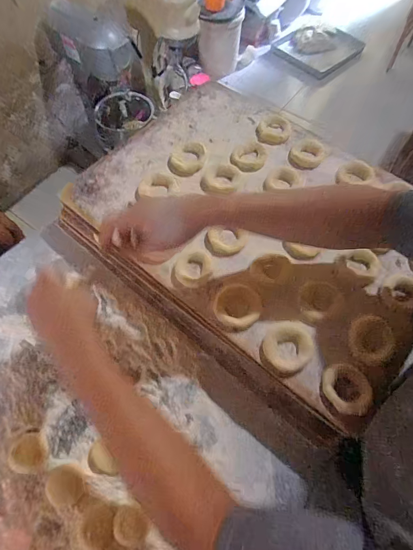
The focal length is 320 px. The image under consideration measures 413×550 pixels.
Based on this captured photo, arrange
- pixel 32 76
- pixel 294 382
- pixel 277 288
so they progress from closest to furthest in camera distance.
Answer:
pixel 294 382, pixel 277 288, pixel 32 76

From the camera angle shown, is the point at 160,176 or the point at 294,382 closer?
the point at 294,382

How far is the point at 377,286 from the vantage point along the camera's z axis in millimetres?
483

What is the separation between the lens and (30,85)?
1.451 m

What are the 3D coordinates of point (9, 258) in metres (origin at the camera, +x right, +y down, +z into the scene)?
(-0.360, -0.030, 0.587)

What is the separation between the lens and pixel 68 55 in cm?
133.6

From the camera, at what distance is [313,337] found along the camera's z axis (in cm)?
44.8

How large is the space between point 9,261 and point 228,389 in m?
0.450

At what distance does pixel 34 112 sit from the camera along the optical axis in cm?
155.8

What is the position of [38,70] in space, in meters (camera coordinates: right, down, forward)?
(-0.730, -0.893, 1.400)

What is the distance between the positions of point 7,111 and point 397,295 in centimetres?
175.9

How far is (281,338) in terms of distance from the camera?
451 millimetres

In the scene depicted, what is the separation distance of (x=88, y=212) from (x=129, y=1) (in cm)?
131.8

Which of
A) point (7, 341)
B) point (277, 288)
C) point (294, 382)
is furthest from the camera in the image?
point (7, 341)

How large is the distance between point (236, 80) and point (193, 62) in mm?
619

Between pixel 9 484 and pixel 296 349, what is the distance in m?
0.437

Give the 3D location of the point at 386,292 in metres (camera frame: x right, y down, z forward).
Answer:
(0.269, 0.027, 0.480)

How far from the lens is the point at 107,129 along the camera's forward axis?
1657 mm

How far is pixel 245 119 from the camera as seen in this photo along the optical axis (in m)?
0.656

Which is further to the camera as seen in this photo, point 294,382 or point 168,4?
point 168,4

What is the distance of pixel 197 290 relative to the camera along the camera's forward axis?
1.585 feet

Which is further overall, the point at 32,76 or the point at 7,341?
the point at 32,76

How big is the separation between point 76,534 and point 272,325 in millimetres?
372
